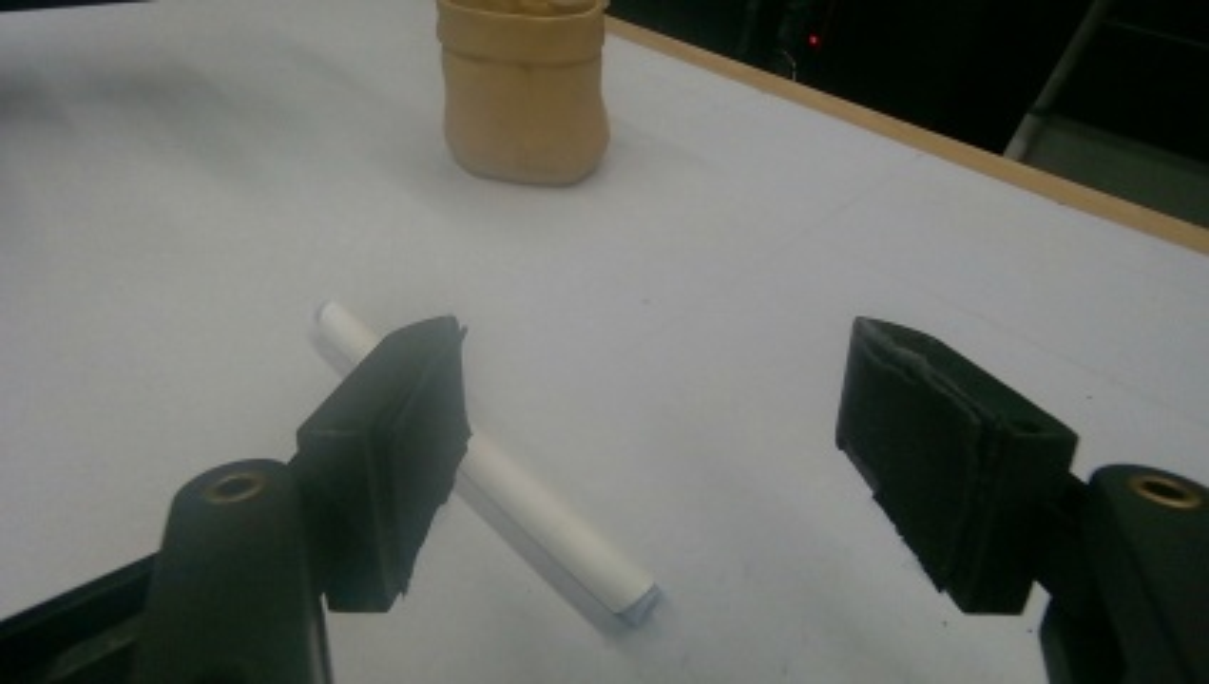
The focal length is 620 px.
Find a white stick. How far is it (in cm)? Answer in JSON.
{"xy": [611, 577], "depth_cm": 14.5}
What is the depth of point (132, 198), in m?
0.269
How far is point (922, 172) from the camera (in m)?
0.363
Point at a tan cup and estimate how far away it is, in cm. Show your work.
Pixel: (526, 121)
Edge pixels: (446, 92), (600, 92)
Size in the image = 600 − 446 = 154 px
Real size ≈ 7.2 cm
Distance = focal length × real size ÷ size in the image = 620 × 7.2 ÷ 154 = 29.0 cm
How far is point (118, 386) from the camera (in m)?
0.190
